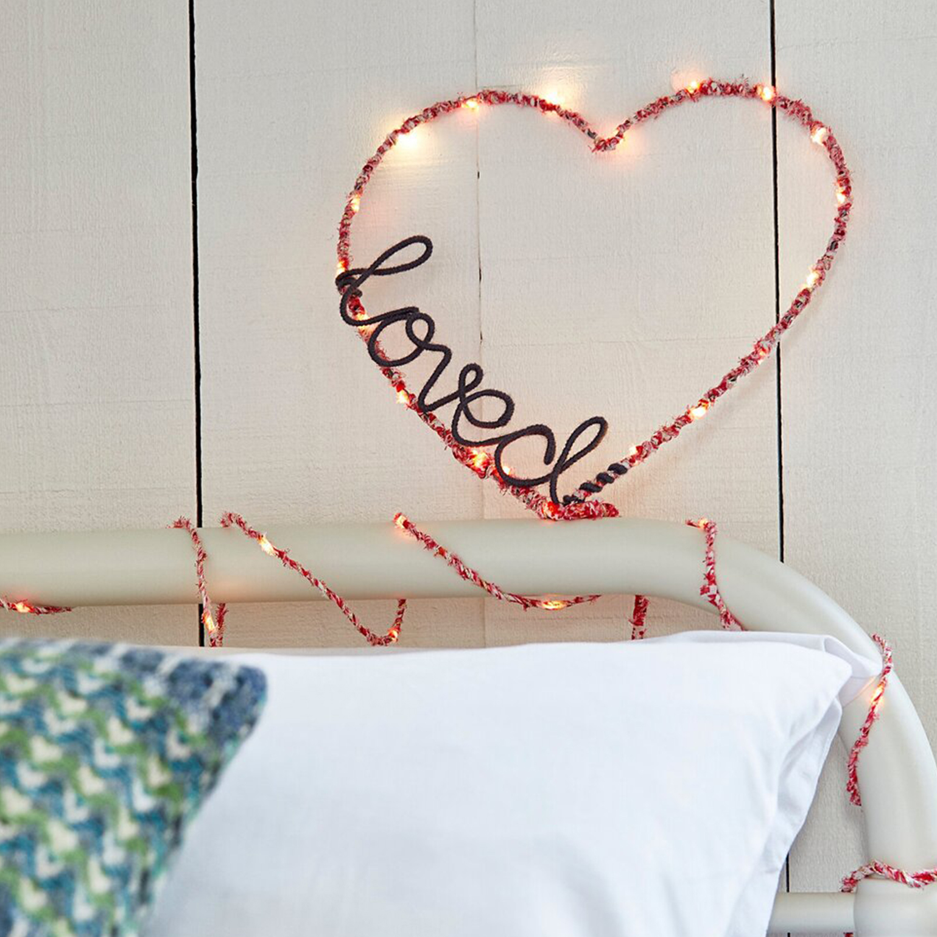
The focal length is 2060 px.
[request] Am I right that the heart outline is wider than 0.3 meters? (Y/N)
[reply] Y.
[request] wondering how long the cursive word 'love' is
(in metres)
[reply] 0.24 meters.
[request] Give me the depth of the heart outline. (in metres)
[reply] 1.47 meters.
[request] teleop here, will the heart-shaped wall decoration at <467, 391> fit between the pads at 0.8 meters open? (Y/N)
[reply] Y.
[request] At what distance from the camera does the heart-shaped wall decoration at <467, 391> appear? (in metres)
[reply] 1.48 meters.
